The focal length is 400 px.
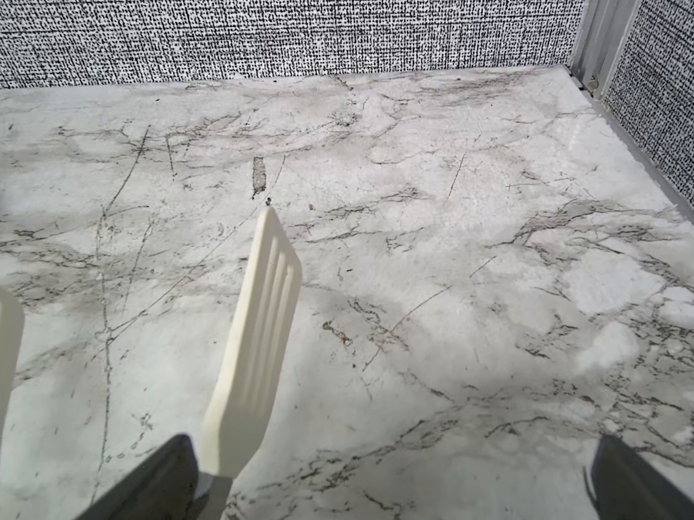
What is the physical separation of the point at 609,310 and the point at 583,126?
0.587ft

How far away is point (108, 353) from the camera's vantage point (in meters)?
0.220

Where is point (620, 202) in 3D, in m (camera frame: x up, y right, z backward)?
(0.037, 0.188, -0.251)

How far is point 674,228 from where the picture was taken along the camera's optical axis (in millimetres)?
233

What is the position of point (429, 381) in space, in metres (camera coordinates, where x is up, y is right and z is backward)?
(-0.054, 0.040, -0.191)

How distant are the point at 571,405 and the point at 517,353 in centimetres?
3.1

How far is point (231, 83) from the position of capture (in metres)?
0.391

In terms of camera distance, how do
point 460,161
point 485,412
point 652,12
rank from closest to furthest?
1. point 485,412
2. point 460,161
3. point 652,12

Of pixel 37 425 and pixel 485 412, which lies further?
pixel 37 425

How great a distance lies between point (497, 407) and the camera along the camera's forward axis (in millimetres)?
180

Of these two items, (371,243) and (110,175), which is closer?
(371,243)

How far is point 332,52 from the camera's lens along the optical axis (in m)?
0.416

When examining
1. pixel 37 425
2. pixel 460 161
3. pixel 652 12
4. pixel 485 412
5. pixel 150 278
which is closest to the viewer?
pixel 485 412

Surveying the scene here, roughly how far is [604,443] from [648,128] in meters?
0.390

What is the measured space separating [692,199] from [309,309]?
33.4cm

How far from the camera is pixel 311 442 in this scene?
0.181 meters

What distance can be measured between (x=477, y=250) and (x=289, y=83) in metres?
0.252

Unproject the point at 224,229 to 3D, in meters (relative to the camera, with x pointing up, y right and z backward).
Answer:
(0.019, -0.077, -0.268)

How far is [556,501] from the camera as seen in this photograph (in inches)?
6.10

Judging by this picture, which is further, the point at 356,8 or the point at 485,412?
the point at 356,8

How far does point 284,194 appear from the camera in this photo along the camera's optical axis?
0.939ft

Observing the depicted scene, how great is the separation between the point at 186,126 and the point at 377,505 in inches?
12.08

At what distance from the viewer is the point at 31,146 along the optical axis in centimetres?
34.5
